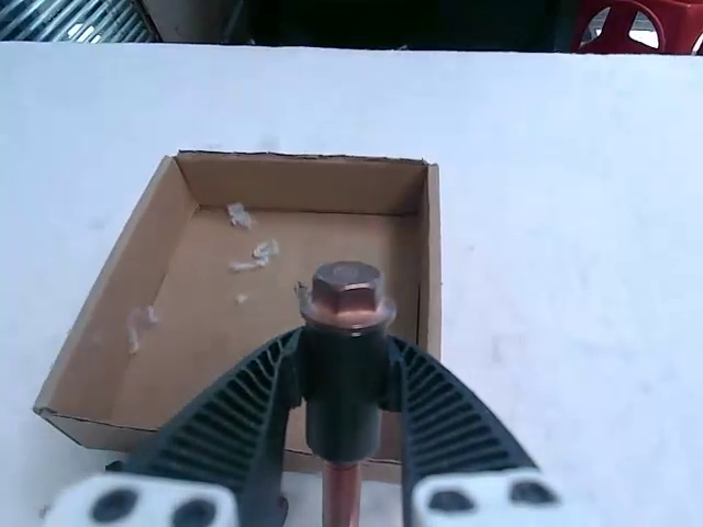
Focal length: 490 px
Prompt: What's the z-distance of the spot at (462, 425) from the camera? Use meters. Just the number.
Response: 0.094

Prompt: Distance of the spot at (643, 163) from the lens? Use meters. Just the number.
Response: 0.342

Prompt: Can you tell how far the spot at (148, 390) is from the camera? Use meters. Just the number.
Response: 0.254

